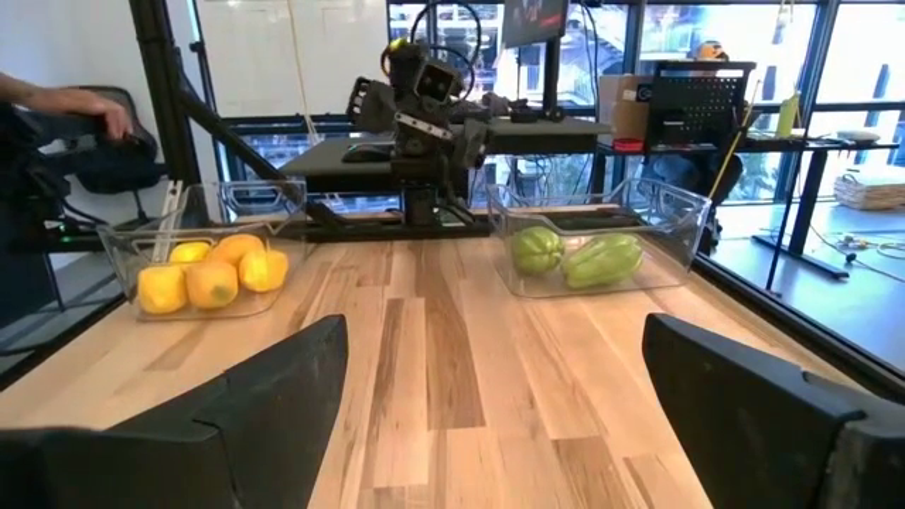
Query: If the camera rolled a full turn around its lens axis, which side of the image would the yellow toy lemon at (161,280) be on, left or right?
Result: left
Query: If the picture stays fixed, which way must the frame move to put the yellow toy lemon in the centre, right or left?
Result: left
